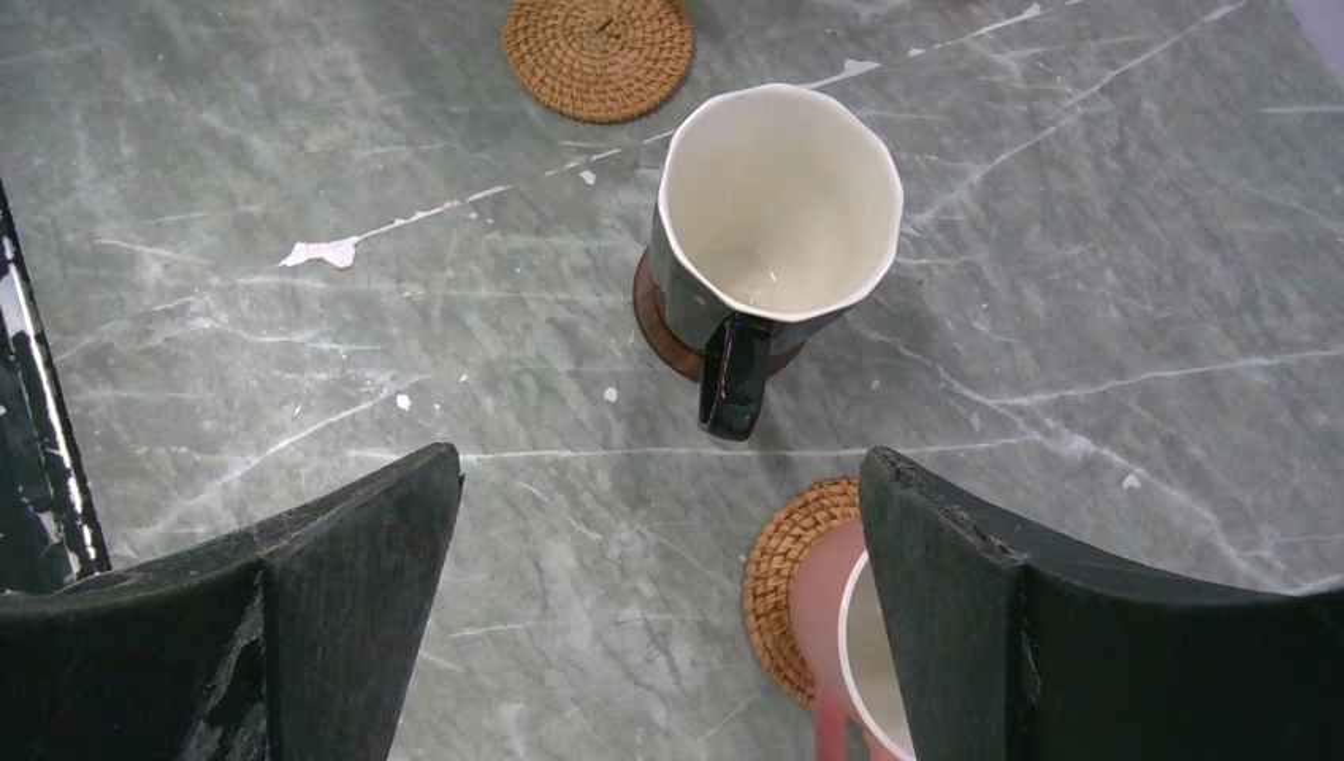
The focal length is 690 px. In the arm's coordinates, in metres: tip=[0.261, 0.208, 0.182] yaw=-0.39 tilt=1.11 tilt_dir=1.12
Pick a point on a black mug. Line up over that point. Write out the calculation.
Black mug: pixel (782, 197)
Where the gripper would land: (632, 505)
Offset right in the picture ≈ 0.057 m
Offset up in the picture ≈ 0.122 m
Picture right, in the arm's axes = (cos(yaw), sin(yaw)) = (cos(-0.39), sin(-0.39)) = (0.925, -0.380)
Picture up, in the arm's axes = (-sin(yaw), cos(yaw)) = (0.380, 0.925)
Move = offset right × picture right + offset up × picture up = 0.057 × (0.925, -0.380) + 0.122 × (0.380, 0.925) = (0.099, 0.091) m
New position = tip + move = (0.261, 0.208) + (0.099, 0.091) = (0.360, 0.299) m
Distance to move = √(0.099² + 0.091²) = 0.134 m
Lined up before moving (within 0.02 m)? 0.134 ≥ 0.02, so no
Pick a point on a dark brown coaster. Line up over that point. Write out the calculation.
Dark brown coaster: pixel (641, 297)
Where the gripper would land: (632, 505)
Offset right in the picture ≈ 0.002 m
Offset up in the picture ≈ 0.099 m
Picture right, in the arm's axes = (cos(yaw), sin(yaw)) = (cos(-0.39), sin(-0.39)) = (0.925, -0.380)
Picture up, in the arm's axes = (-sin(yaw), cos(yaw)) = (0.380, 0.925)
Move = offset right × picture right + offset up × picture up = 0.002 × (0.925, -0.380) + 0.099 × (0.380, 0.925) = (0.039, 0.091) m
New position = tip + move = (0.261, 0.208) + (0.039, 0.091) = (0.300, 0.299) m
Distance to move = √(0.039² + 0.091²) = 0.099 m
Lined up before moving (within 0.02 m)? 0.099 ≥ 0.02, so no
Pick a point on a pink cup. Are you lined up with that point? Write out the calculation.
Pink cup: pixel (832, 595)
Where the gripper would land: (632, 505)
Offset right in the picture ≈ 0.063 m
Offset up in the picture ≈ -0.033 m
Picture right, in the arm's axes = (cos(yaw), sin(yaw)) = (cos(-0.39), sin(-0.39)) = (0.925, -0.380)
Picture up, in the arm's axes = (-sin(yaw), cos(yaw)) = (0.380, 0.925)
Move = offset right × picture right + offset up × picture up = 0.063 × (0.925, -0.380) + (-0.033) × (0.380, 0.925) = (0.046, -0.054) m
New position = tip + move = (0.261, 0.208) + (0.046, -0.054) = (0.307, 0.154) m
Distance to move = √(0.046² + (-0.054)²) = 0.071 m
Lined up (within 0.02 m)? 0.071 ≥ 0.02, so no
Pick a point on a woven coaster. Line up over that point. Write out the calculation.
Woven coaster: pixel (599, 54)
Where the gripper would land: (632, 505)
Offset right in the picture ≈ -0.022 m
Offset up in the picture ≈ 0.231 m
Picture right, in the arm's axes = (cos(yaw), sin(yaw)) = (cos(-0.39), sin(-0.39)) = (0.925, -0.380)
Picture up, in the arm's axes = (-sin(yaw), cos(yaw)) = (0.380, 0.925)
Move = offset right × picture right + offset up × picture up = -0.022 × (0.925, -0.380) + 0.231 × (0.380, 0.925) = (0.067, 0.222) m
New position = tip + move = (0.261, 0.208) + (0.067, 0.222) = (0.328, 0.430) m
Distance to move = √(0.067² + 0.222²) = 0.232 m
Lined up before moving (within 0.02 m)? 0.232 ≥ 0.02, so no
